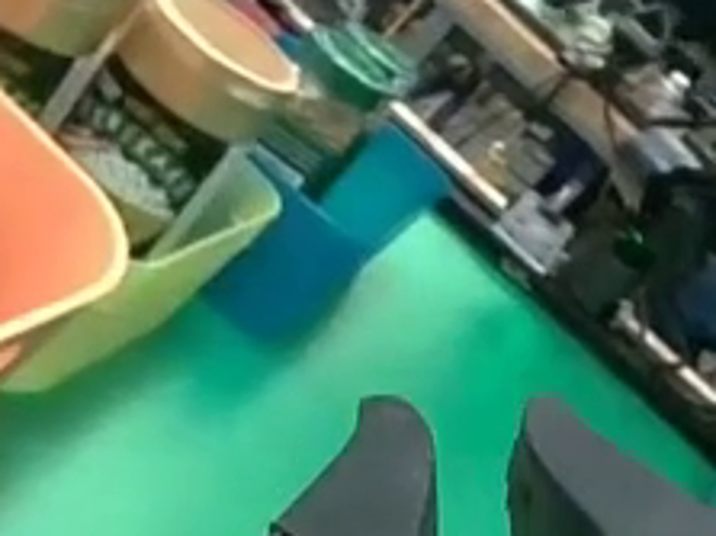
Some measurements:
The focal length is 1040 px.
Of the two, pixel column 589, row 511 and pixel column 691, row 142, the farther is pixel column 691, row 142.
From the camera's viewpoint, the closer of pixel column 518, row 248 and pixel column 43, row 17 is pixel column 43, row 17.
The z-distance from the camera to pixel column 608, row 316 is 0.79 metres.
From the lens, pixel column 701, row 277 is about 0.75 metres away.
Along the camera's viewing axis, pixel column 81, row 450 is 0.35 metres out.
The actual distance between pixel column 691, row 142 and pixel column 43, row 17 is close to 0.51 metres.
